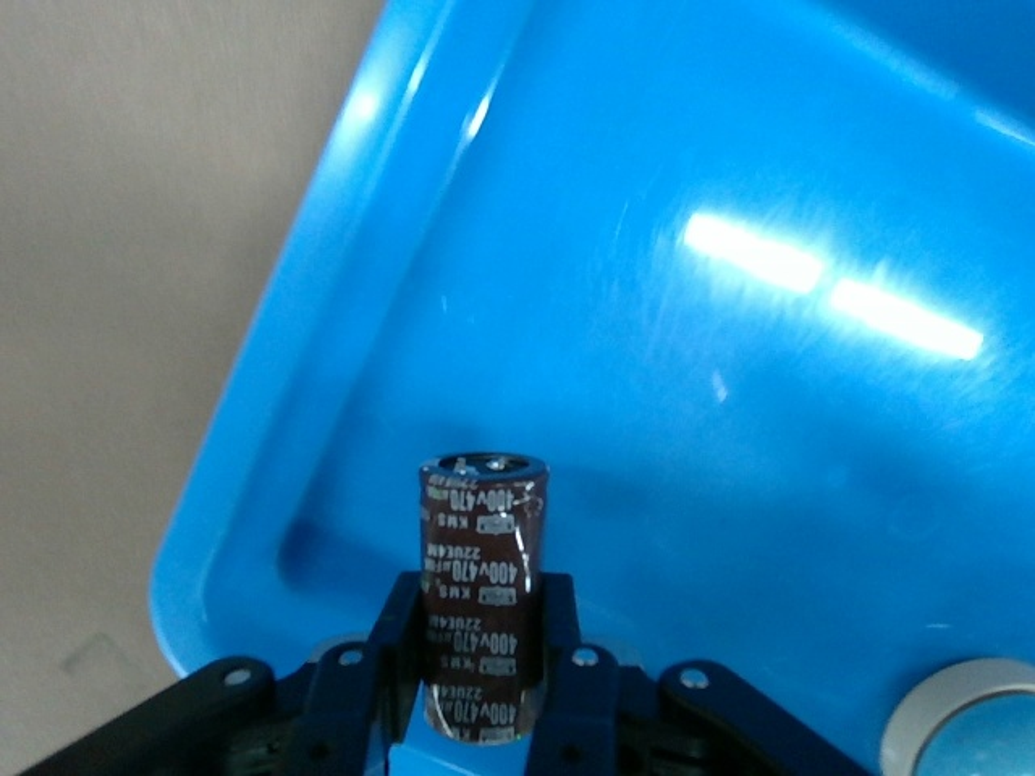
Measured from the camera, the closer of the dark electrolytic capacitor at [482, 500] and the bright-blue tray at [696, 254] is the dark electrolytic capacitor.
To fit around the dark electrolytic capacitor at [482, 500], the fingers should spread 2.5 cm.
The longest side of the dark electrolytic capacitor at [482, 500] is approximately 6.3 cm.
